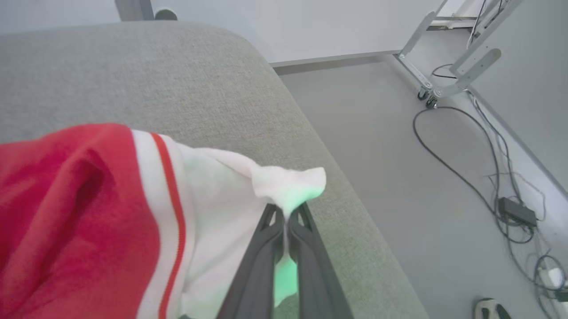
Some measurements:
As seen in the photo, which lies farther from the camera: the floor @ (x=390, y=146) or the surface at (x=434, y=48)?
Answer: The surface at (x=434, y=48) is the more distant one.
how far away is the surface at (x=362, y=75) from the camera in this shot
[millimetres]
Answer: It's about 922 mm away.
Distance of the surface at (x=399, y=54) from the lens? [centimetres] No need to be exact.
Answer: Close to 94 cm.
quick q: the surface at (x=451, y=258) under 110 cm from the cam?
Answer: yes
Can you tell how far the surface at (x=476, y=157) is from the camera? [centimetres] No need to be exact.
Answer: 80 cm, roughly.
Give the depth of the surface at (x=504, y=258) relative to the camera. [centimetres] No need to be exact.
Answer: Estimated at 59 cm.
